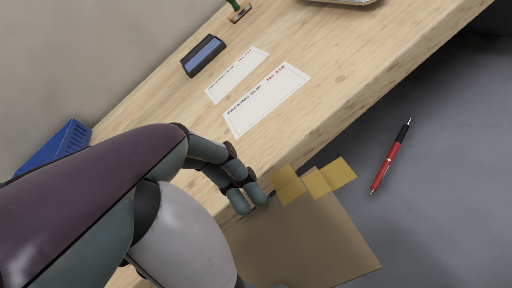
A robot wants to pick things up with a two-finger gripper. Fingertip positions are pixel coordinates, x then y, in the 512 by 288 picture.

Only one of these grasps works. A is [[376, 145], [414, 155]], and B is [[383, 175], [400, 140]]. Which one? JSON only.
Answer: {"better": "A", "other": "too_narrow"}

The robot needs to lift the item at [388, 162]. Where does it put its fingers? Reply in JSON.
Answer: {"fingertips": [[379, 151], [404, 158]]}

